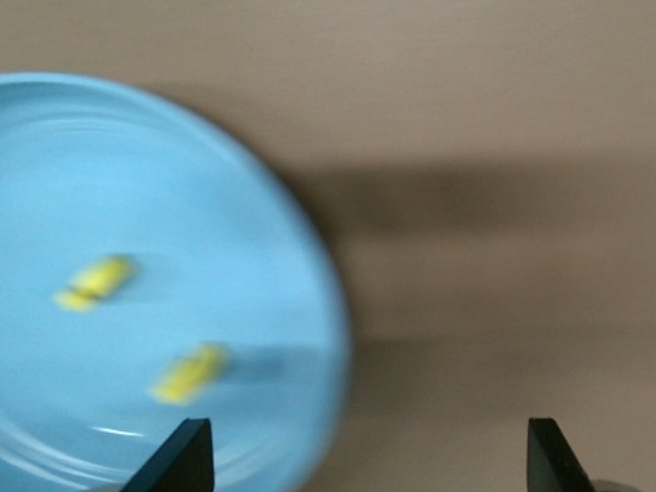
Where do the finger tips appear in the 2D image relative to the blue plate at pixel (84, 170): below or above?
Below
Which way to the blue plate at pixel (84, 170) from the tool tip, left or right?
Left
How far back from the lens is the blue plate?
~20.2 cm
